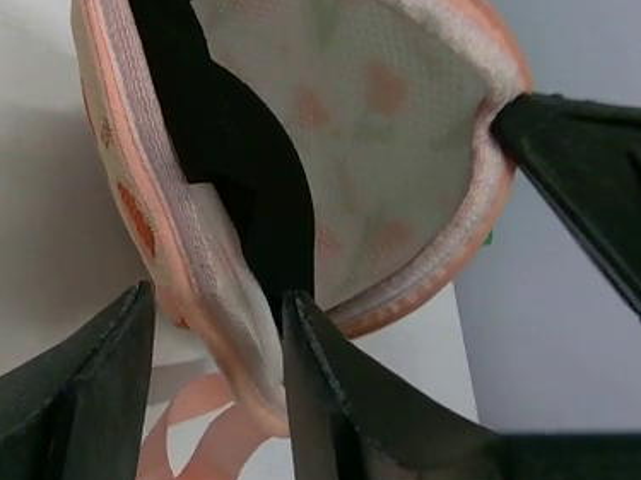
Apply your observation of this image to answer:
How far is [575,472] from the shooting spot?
34 millimetres

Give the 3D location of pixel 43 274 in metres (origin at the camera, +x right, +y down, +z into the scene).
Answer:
(-0.140, 0.017, 0.324)

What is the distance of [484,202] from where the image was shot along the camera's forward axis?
0.191 m

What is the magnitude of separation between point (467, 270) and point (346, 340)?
2.392ft

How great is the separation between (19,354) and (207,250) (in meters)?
0.201

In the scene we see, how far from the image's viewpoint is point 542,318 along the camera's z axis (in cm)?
77.5

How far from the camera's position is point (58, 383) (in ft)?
0.287

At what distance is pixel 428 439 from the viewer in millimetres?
73

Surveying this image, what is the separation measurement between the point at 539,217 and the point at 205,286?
0.688 metres

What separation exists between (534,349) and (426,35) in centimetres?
65.1

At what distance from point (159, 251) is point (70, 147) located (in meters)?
0.234

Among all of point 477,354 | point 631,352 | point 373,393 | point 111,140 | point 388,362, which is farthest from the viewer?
point 477,354

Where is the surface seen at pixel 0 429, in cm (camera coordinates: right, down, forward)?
(-3.5, 2.1, 7.0)

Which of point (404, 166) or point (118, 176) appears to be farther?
point (404, 166)

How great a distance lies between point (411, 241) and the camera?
20.3cm

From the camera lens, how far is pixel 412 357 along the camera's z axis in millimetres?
657

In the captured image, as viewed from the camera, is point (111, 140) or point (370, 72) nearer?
point (111, 140)

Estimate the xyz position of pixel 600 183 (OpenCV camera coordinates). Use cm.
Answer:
(7.5, -1.5, 18.9)

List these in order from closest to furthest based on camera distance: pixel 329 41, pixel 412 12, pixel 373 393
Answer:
pixel 373 393
pixel 412 12
pixel 329 41

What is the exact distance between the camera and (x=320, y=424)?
8.4 cm

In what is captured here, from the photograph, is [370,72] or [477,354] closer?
[370,72]

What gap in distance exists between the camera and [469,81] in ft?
0.610

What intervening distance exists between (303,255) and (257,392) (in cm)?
3.6
